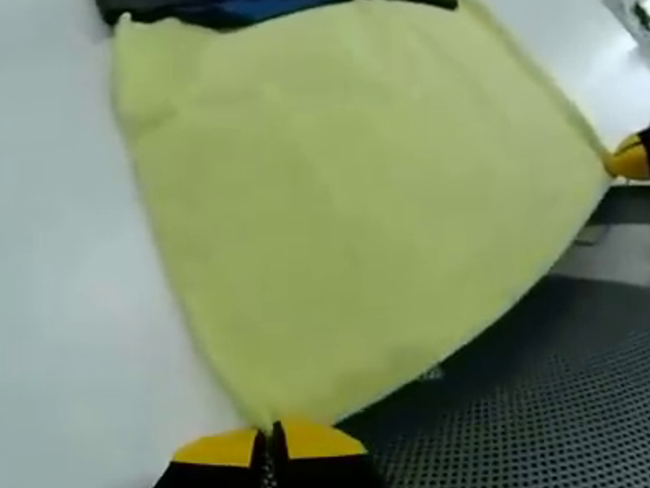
Answer this for the image: the spot at 463,38 closer to the camera than the spot at 328,381? Answer: no
Say the depth of the spot at 98,169. Answer: ~0.129 meters
Of the spot at 500,172 and the spot at 326,326, which has the smaller depth? Answer: the spot at 326,326
